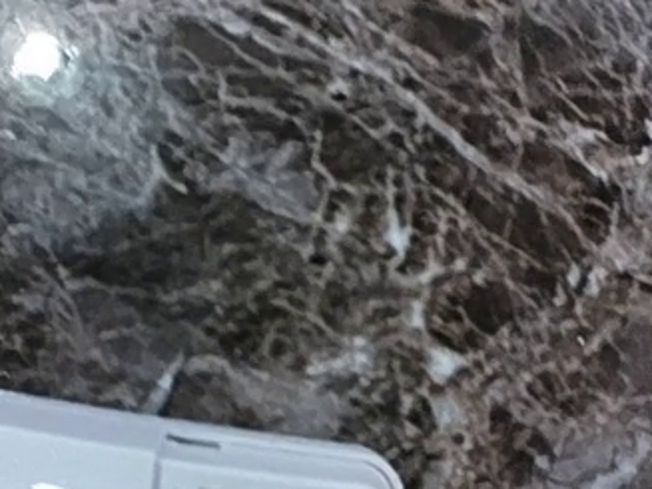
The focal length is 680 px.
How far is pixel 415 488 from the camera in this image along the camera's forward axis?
0.344ft

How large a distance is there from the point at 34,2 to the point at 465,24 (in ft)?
0.233

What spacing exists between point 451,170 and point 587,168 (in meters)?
0.023

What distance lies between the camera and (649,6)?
0.352ft

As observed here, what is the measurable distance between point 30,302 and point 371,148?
59 millimetres

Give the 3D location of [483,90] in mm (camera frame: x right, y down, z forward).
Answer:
(25, -25, 106)

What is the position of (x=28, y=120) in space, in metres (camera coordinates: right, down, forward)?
(-0.048, -0.021, 0.103)

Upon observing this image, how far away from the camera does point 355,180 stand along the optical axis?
105 millimetres

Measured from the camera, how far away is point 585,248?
10.6 centimetres

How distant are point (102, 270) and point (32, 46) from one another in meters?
0.040

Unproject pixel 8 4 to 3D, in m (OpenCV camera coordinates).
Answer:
(-0.053, -0.042, 0.103)

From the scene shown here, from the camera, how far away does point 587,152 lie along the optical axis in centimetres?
10.7

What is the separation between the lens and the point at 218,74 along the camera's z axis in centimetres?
10.4

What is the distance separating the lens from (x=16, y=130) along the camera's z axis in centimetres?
10.3

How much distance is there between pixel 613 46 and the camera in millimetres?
107

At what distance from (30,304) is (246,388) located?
0.038 m

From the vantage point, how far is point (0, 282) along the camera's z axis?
103 millimetres

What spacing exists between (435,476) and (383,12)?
0.075 metres
